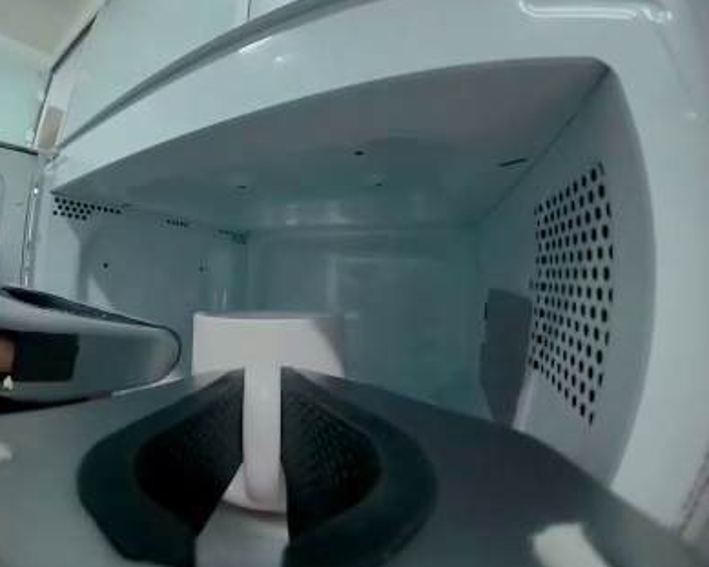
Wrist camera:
**What's the camera depth reading for point (174, 24) in centimetres? Tell me briefly.**
49.0 cm or so.

**From this vantage point, how far off is point (192, 39) in centimetres? Tell me briefly.**
I'd estimate 46.8 cm.

**does point (41, 101) sit closer to the lens than point (265, 4) does**
no

**Let me check the distance from point (166, 59) to point (174, 24). Report lengths in centimetres. Tell me briefly.**
They're about 16.0 cm apart.

**Compared with point (250, 4), is point (166, 59) closer to the camera?**
no

**Where along the depth axis is point (92, 50), counting from the camera in centimetres? Tell me briefly.**
67.7 cm or so.

